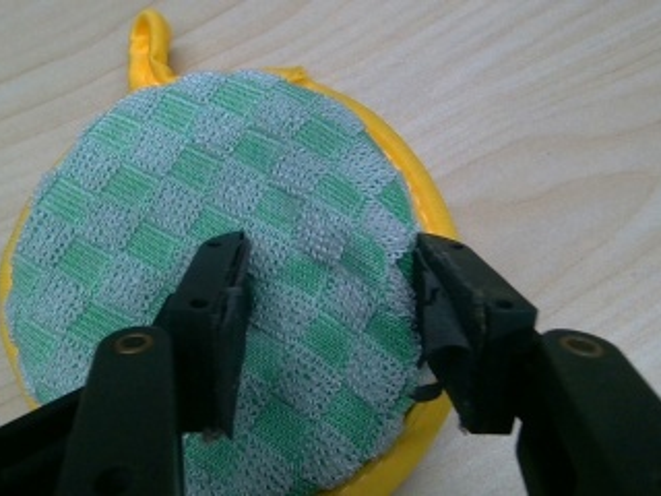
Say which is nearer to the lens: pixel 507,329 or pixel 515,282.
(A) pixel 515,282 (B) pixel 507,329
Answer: (B) pixel 507,329
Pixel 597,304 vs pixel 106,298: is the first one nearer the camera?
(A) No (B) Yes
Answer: (A) No
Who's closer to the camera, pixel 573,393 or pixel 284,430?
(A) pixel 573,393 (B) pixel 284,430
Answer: (A) pixel 573,393
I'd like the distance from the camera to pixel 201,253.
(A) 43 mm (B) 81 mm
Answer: (B) 81 mm
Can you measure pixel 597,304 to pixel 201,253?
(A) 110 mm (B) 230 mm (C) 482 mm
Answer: (A) 110 mm
